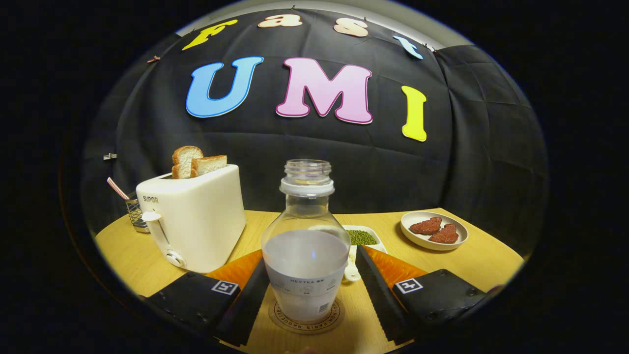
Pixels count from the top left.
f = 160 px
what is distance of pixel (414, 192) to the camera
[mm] 663 mm
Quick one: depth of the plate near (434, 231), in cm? 30.5 cm
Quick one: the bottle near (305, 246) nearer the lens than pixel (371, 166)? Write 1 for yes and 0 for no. 1
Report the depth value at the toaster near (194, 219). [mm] 148 mm
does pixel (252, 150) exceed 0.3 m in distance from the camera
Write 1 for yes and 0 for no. 1
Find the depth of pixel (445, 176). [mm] 698 mm
